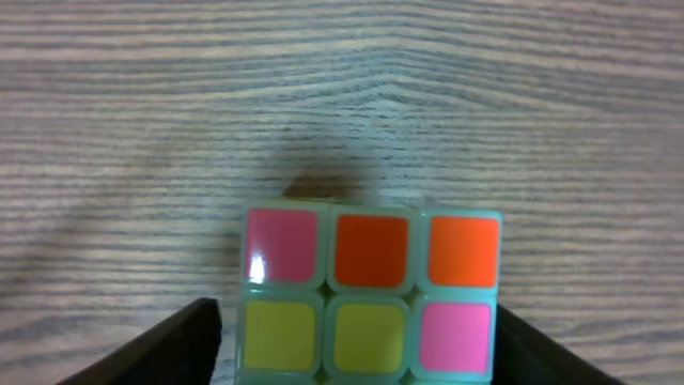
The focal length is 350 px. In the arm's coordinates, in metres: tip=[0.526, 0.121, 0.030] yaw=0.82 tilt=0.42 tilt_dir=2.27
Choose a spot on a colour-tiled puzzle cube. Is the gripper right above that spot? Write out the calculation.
Colour-tiled puzzle cube: pixel (372, 289)
Spot straight below the gripper: (338, 318)
Offset right in the picture: about 0.006 m
Offset up in the picture: about 0.015 m
Picture right, in the arm's axes = (cos(yaw), sin(yaw)) = (cos(0.82), sin(0.82)) = (0.682, 0.731)
Picture up, in the arm's axes = (-sin(yaw), cos(yaw)) = (-0.731, 0.682)
Move = offset right * picture right + offset up * picture up = 0.006 * (0.682, 0.731) + 0.015 * (-0.731, 0.682) = (-0.007, 0.015) m
New position = tip + move = (0.526, 0.121) + (-0.007, 0.015) = (0.519, 0.136) m
Length of the move = sqrt((-0.007)^2 + 0.015^2) = 0.017 m
Lined up (within 0.02 m)? 0.017 < 0.02, so yes
